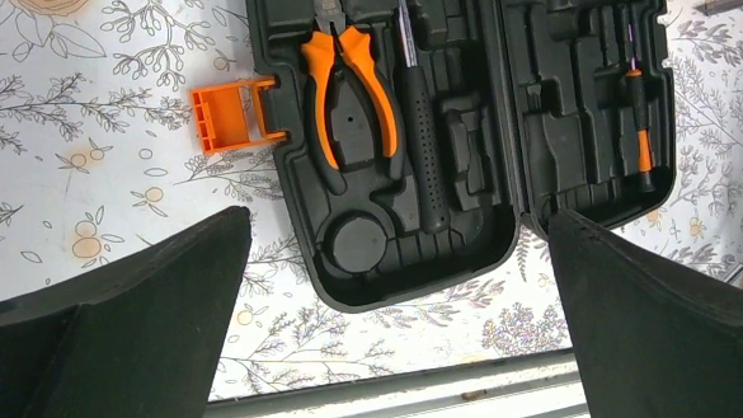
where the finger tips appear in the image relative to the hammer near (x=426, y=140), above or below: below
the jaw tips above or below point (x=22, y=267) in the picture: above
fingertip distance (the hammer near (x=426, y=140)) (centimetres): 16.0
